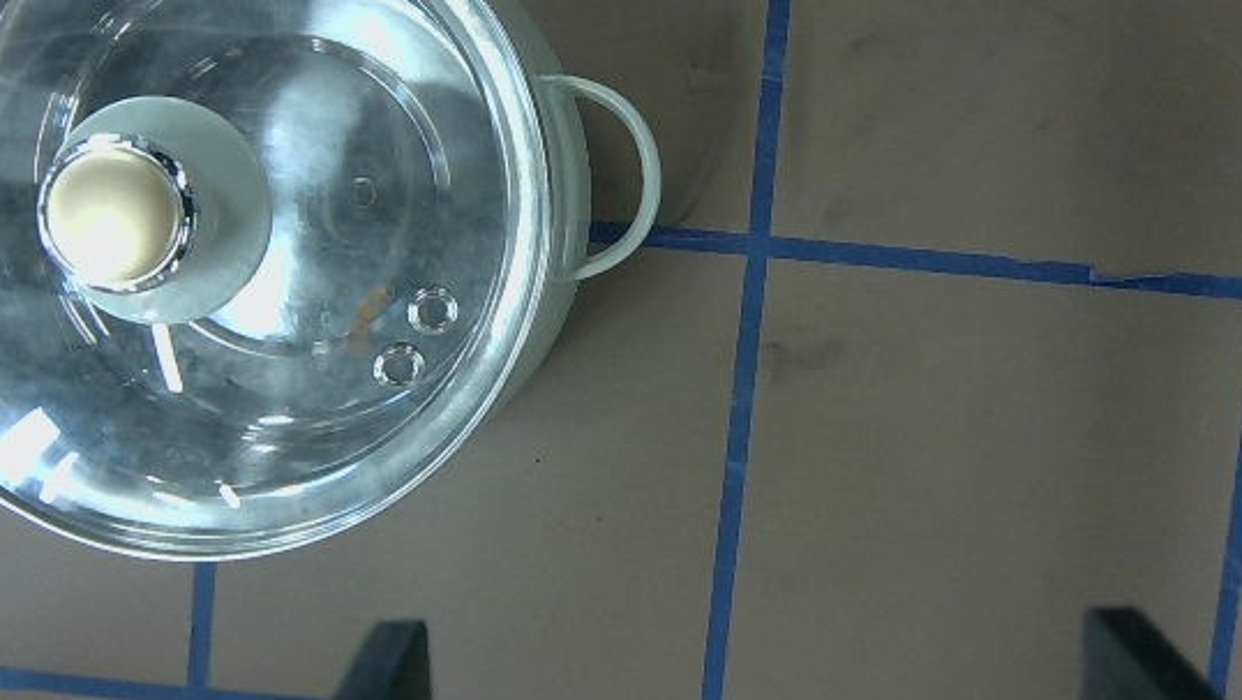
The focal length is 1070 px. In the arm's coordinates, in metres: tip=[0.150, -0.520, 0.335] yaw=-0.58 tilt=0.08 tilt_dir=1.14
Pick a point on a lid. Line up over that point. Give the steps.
Lid: at (238, 192)
Going straight down, the gripper lands at: (706, 355)
Error right in the image ~ -0.143 m
Error up in the image ~ 0.072 m
Image right, in the arm's axes = (cos(yaw), sin(yaw)) = (cos(-0.58), sin(-0.58)) = (0.836, -0.548)
Image up, in the arm's axes = (-sin(yaw), cos(yaw)) = (0.548, 0.836)
Move = error right * image right + error up * image up = -0.143 * (0.836, -0.548) + 0.072 * (0.548, 0.836) = (-0.080, 0.139) m
New position = tip + move = (0.150, -0.520) + (-0.080, 0.139) = (0.070, -0.381) m
Distance to move = sqrt((-0.080)**2 + 0.139**2) = 0.160 m
Lined up before moving (within 0.02 m)? 0.160 >= 0.02, so no
